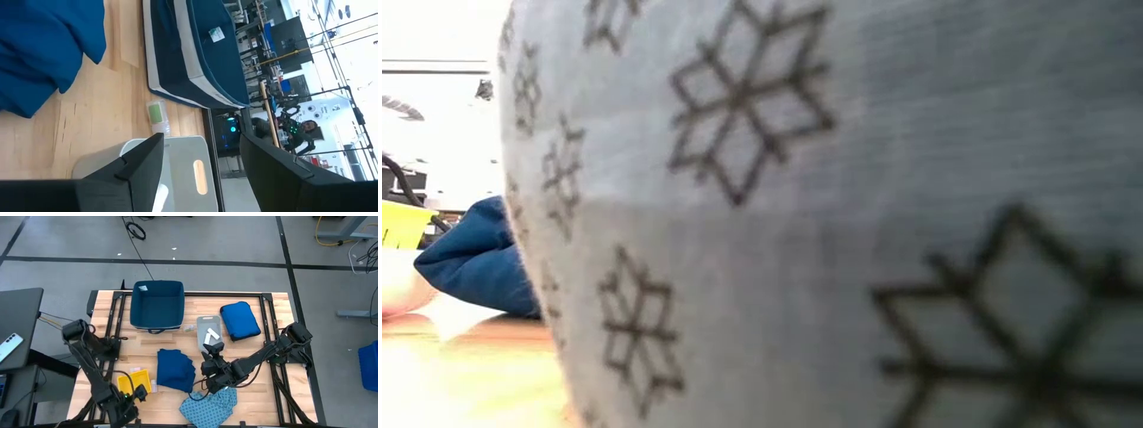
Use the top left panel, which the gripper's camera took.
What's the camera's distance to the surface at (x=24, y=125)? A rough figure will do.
7in.
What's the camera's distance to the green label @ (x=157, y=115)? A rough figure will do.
13in.
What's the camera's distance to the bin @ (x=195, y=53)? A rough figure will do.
11in.
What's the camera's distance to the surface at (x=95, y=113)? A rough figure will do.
10in.
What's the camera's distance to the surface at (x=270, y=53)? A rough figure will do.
121in.
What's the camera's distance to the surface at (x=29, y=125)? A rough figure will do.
7in.
